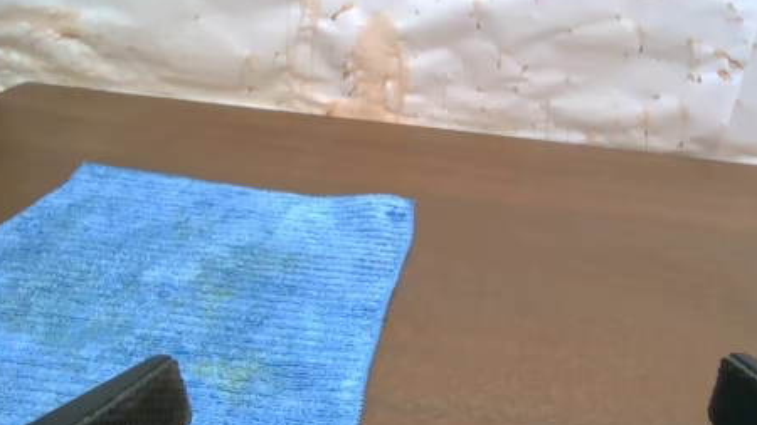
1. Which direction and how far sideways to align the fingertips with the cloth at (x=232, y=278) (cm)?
left: 15.3cm
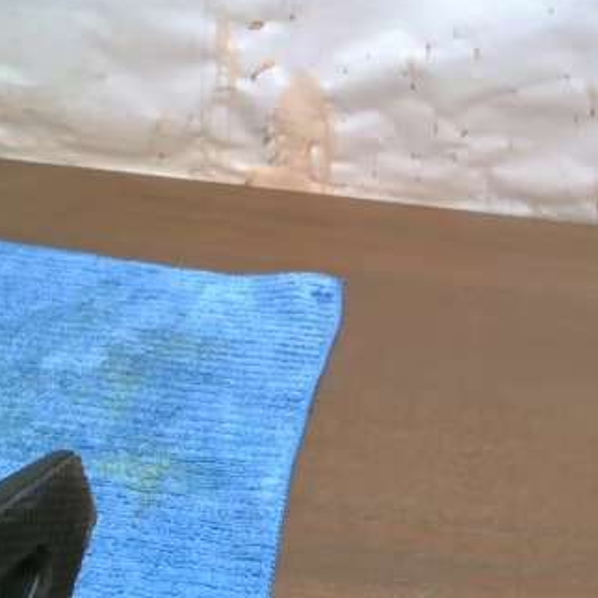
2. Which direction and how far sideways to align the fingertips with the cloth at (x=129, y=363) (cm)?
left: 16.1cm
